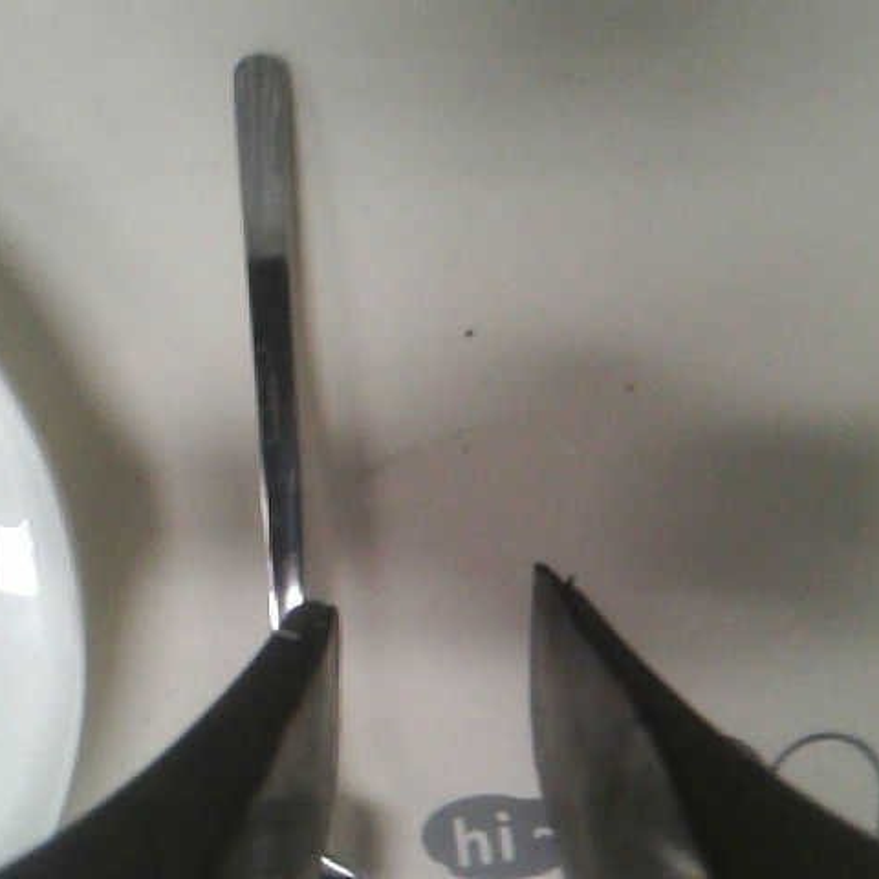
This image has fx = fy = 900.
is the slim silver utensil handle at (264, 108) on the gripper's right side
no
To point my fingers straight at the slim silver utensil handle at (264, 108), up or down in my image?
up
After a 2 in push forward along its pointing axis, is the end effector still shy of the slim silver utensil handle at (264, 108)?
yes
